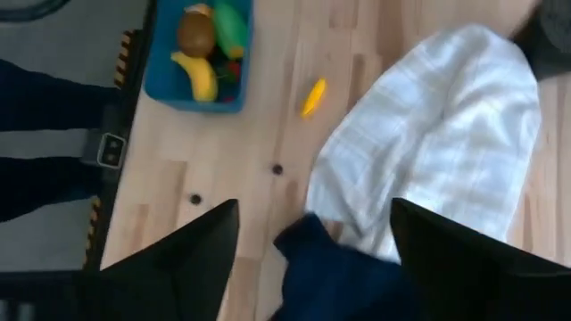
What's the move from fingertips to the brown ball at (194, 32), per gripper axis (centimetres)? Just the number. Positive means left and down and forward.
+13.9, -8.1, +32.1
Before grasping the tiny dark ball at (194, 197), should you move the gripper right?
nope
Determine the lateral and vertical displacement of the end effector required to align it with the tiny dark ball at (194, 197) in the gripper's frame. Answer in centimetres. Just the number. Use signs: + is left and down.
+14.8, +13.9
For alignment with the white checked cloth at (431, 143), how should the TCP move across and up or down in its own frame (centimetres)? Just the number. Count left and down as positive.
-18.8, +6.4
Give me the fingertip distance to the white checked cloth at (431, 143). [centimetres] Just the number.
35.6
